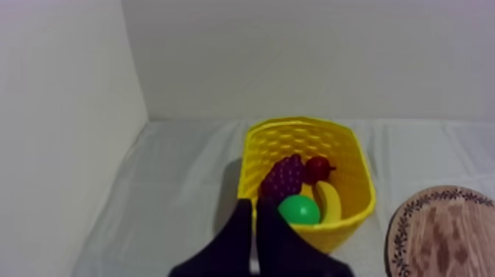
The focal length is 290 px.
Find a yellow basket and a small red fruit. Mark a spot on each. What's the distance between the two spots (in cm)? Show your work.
Yellow basket: pixel (282, 137), depth ~ 52.0 cm
Small red fruit: pixel (318, 167), depth ~ 50.2 cm
Gap across the image ~ 8.4 cm
Depth gap = 52.0 - 50.2 = 1.8 cm
Total distance = sqrt(gap across the image**2 + depth gap**2) = sqrt(8.4**2 + 1.8**2) = 8.6 cm
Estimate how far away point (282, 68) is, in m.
0.624
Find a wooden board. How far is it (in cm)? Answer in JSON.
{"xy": [440, 233], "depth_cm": 38.4}
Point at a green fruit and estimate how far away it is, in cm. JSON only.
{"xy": [297, 208], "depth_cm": 40.2}
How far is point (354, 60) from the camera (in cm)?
58.9
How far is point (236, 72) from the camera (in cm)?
64.2
